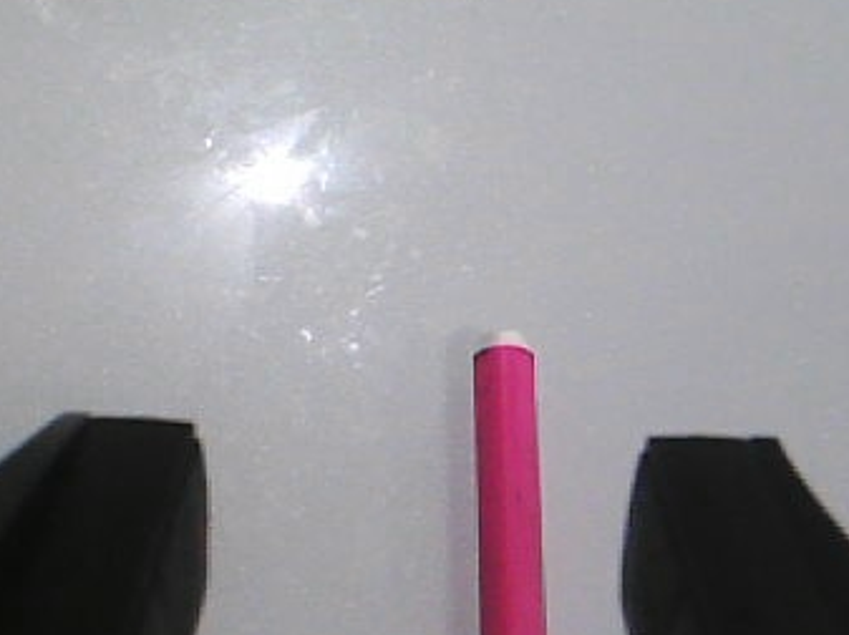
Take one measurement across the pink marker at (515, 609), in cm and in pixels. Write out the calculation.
Physical size ≈ 1.4 cm
Edge pixels: (483, 611), (543, 608)
Size in pixels = √((543 − 483)² + (611 − 608)²) = 60 px
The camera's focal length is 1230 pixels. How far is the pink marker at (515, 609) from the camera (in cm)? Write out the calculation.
Distance from the camera = focal length × physical size ÷ size in pixels = 1230 × 1.4 ÷ 60 = 28.7 cm
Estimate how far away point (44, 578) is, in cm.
9.2
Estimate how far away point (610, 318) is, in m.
0.326
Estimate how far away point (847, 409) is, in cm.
31.7
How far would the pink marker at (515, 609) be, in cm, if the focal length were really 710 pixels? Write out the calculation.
Distance from the camera = focal length × physical size ÷ size in pixels = 710 × 1.4 ÷ 60 = 16.6 cm
